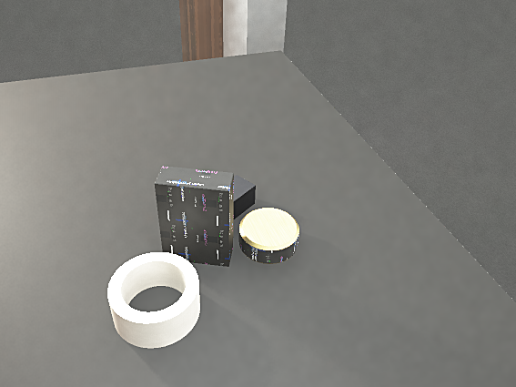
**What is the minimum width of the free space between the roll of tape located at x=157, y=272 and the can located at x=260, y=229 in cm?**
approx. 8.8 centimeters

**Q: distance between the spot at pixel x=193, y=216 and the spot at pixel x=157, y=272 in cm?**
approx. 8.6 centimeters

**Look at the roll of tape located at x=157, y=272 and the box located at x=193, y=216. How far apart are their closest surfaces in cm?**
approx. 2.8 centimeters

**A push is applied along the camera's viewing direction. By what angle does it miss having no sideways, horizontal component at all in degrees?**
approx. 50 deg

